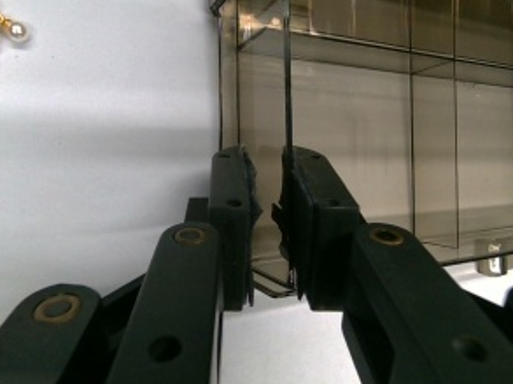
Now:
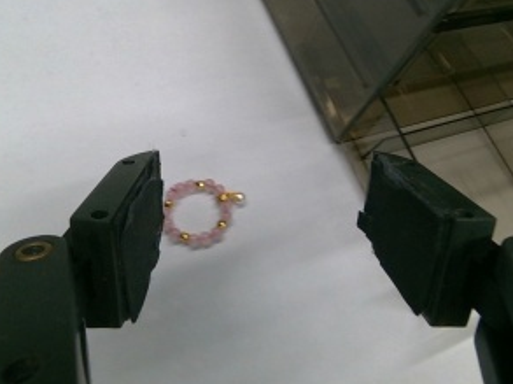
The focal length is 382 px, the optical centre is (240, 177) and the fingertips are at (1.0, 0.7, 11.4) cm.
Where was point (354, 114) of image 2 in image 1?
out of view
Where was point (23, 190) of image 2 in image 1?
out of view
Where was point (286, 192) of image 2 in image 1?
[105, 52]
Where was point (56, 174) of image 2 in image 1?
out of view
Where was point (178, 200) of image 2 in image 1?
out of view
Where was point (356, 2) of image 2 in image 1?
out of view
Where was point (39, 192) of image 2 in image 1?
out of view
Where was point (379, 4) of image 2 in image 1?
out of view
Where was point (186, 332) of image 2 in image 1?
out of view
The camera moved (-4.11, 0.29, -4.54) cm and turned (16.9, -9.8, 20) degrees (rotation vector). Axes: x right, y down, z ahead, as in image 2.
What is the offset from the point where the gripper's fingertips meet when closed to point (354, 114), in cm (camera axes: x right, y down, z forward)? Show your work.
Match in image 1: out of view, so can't triangulate
Depth ≈ 15.0 cm
Right of the camera = (x − centre x) × depth / focal length = (354 − 240) × 15.0 / 382 = 4.5 cm
Down from the camera = (y − centre y) × depth / focal length = (114 − 177) × 15.0 / 382 = -2.5 cm
Offset = (right, down, depth) − fingertips = (4.5, -2.5, 15.0) − (1.0, 0.7, 11.4) = (3.5, -3.2, 3.6) cm
Between the fingers? no
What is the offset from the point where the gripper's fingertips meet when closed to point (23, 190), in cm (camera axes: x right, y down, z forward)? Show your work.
Match in image 1: out of view, so can't triangulate
Depth ≈ 13.5 cm
Right of the camera = (x − centre x) × depth / focal length = (23 − 240) × 13.5 / 382 = -7.7 cm
Down from the camera = (y − centre y) × depth / focal length = (190 − 177) × 13.5 / 382 = 0.5 cm
Offset = (right, down, depth) − fingertips = (-7.7, 0.5, 13.5) − (1.0, 0.7, 11.4) = (-8.7, -0.2, 2.1) cm
Between the fingers? no
